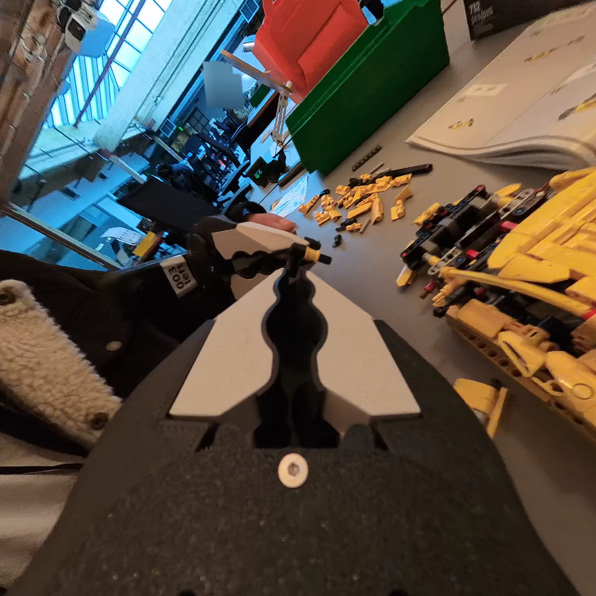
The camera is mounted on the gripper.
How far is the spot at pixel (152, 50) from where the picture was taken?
482 centimeters

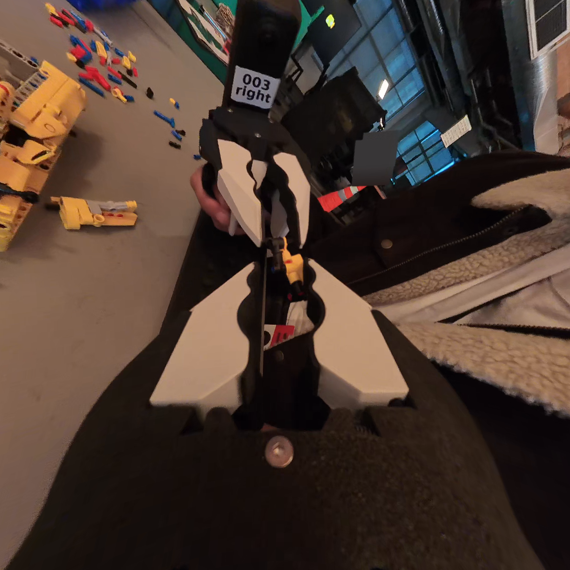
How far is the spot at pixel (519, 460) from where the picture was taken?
16 centimeters

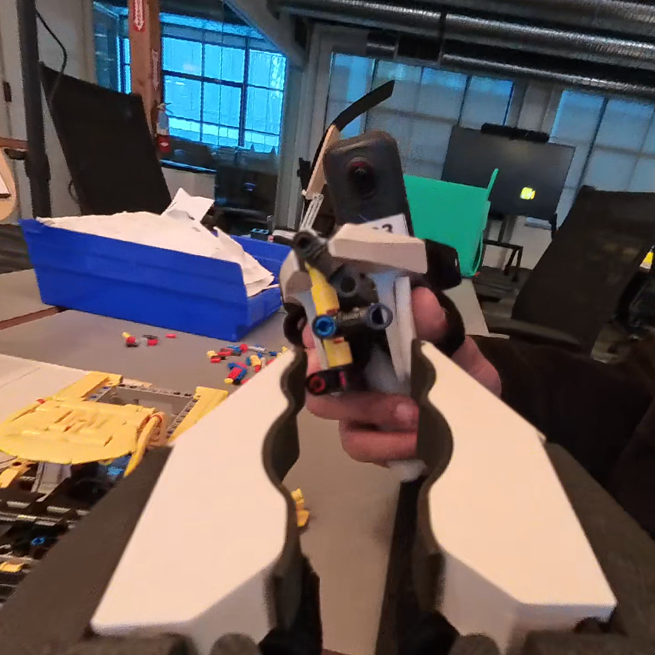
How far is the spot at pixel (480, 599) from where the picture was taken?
6 centimeters

